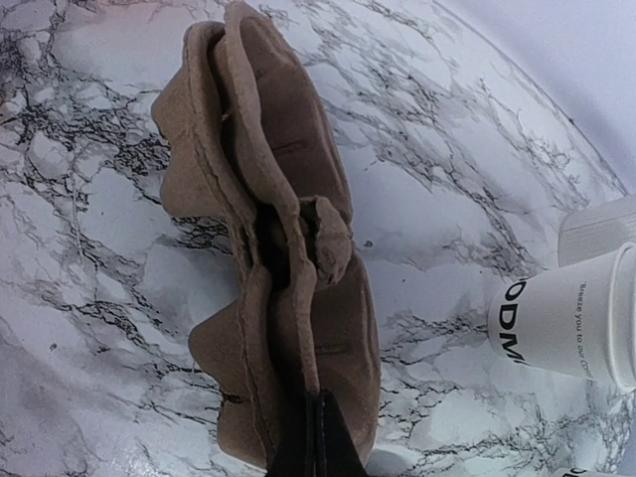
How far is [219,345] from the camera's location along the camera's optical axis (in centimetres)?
12.7

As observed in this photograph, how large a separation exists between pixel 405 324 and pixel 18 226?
0.251 m

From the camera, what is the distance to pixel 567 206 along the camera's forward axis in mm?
288

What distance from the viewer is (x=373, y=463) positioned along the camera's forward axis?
0.185 metres

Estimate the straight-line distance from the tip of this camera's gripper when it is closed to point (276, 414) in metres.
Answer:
0.015

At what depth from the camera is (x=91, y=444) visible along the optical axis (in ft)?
0.468

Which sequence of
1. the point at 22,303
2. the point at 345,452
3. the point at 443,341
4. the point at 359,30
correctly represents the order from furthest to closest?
1. the point at 359,30
2. the point at 443,341
3. the point at 22,303
4. the point at 345,452

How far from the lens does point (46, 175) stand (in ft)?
0.538

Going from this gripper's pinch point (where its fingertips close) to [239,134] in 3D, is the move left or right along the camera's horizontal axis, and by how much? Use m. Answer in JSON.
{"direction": "left", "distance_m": 0.024}

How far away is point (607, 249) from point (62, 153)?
16.31 inches

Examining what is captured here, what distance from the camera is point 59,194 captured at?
0.541ft

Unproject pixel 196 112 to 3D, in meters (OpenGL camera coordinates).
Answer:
(-0.038, 0.041, -0.106)

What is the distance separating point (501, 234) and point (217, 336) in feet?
0.755

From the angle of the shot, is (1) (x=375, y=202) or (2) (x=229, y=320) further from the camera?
(1) (x=375, y=202)

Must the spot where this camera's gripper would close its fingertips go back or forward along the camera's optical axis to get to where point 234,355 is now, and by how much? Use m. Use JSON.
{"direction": "forward", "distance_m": 0.028}

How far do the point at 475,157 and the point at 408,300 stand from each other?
0.136 metres

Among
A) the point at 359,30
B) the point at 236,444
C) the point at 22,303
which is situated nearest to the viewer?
the point at 236,444

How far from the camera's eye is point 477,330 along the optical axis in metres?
0.225

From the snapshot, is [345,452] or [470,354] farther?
[470,354]

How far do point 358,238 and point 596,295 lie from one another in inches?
5.79

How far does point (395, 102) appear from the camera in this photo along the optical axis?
242mm

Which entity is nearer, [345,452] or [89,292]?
[345,452]

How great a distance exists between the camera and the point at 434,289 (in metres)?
0.221

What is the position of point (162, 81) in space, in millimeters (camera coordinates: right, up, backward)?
(-97, 101, -195)

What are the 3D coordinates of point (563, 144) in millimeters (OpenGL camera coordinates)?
(292, 105, -309)

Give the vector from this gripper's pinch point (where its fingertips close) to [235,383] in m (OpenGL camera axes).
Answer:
(-0.030, -0.005, -0.029)

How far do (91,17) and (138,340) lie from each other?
23.7 centimetres
